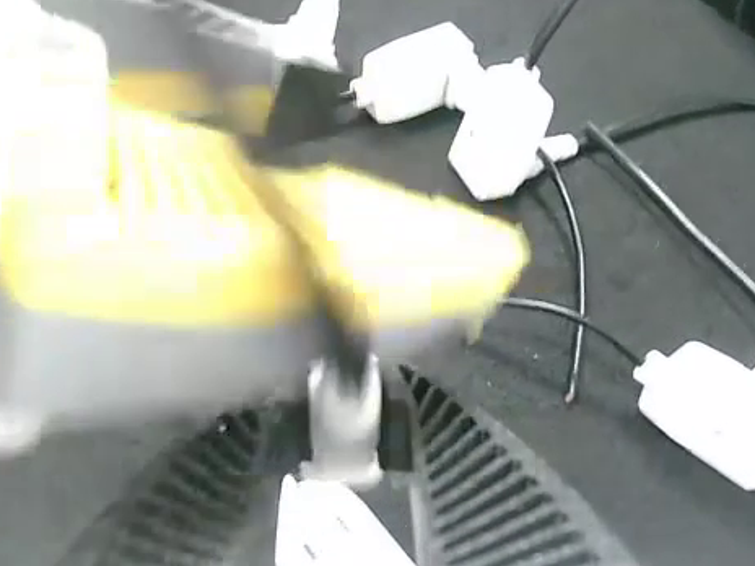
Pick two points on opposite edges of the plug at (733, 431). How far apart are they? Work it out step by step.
Actual size ≈ 5.1 cm
Edge pixels: (704, 343), (753, 490)
Size in pixels = √((753 − 704)² + (490 − 343)²) = 155 px
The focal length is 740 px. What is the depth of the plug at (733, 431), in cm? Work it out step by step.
Distance = focal length × actual size ÷ size in pixels = 740 × 5.1 ÷ 155 = 24.3 cm
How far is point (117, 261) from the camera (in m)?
0.066
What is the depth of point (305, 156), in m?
0.318
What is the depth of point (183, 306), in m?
0.069
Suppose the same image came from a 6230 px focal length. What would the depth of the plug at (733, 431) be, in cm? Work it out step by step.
Distance = focal length × actual size ÷ size in pixels = 6230 × 5.1 ÷ 155 = 205.0 cm
